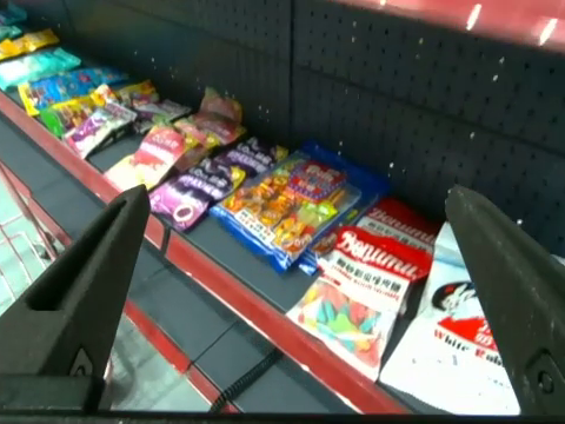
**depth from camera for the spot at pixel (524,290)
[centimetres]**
9.0 cm

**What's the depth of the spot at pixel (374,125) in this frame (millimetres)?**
610 mm

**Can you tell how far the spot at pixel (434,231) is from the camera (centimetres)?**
57.8 cm

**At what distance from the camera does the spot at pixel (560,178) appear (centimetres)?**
48.4 cm

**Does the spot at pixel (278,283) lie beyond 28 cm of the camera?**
Yes

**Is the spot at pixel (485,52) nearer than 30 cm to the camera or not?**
No

